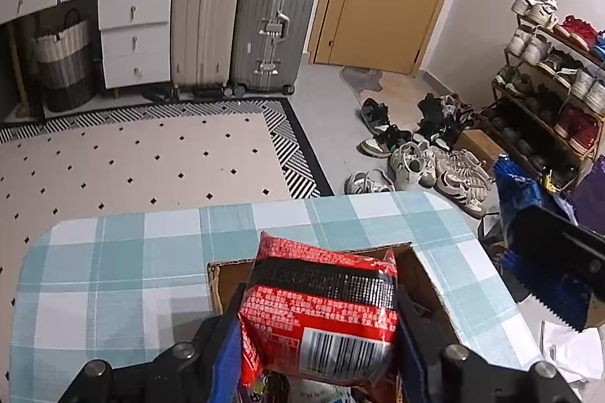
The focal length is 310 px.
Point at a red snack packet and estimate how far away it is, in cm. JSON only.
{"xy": [316, 313], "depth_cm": 9.0}
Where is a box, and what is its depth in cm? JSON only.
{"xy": [223, 274], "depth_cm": 25.4}
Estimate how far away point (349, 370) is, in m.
0.087
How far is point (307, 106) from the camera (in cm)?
157.1
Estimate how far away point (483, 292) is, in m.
0.420
